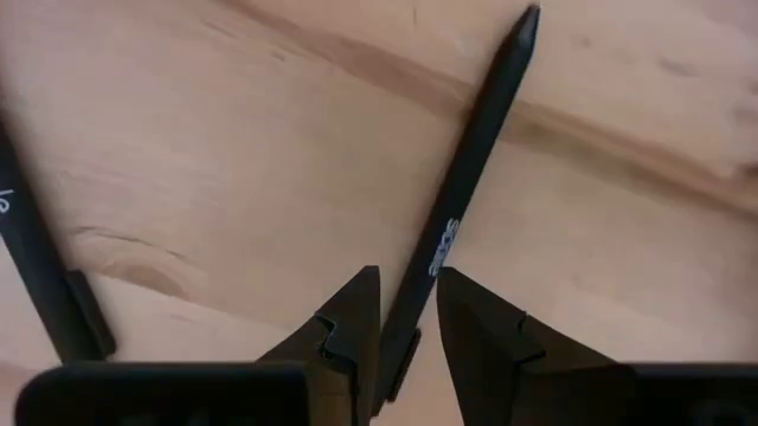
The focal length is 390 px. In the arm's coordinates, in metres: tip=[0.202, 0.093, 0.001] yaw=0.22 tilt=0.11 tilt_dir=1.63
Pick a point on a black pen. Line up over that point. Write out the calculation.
Black pen: pixel (400, 335)
Going straight down, the gripper lands at: (410, 264)
Error right in the picture ≈ -0.002 m
Error up in the picture ≈ -0.024 m
Picture right, in the arm's axes = (cos(yaw), sin(yaw)) = (cos(0.22), sin(0.22)) = (0.976, 0.218)
Picture up, in the arm's axes = (-sin(yaw), cos(yaw)) = (-0.218, 0.976)
Move = error right * picture right + error up * picture up = -0.002 * (0.976, 0.218) + (-0.024) * (-0.218, 0.976) = (0.003, -0.024) m
Goal = tip + move = (0.202, 0.093) + (0.003, -0.024) = (0.205, 0.069) m
Distance to move = sqrt(0.003^2 + (-0.024)^2) = 0.024 m
Lined up before the move (within 0.02 m)? 0.024 >= 0.02, so no
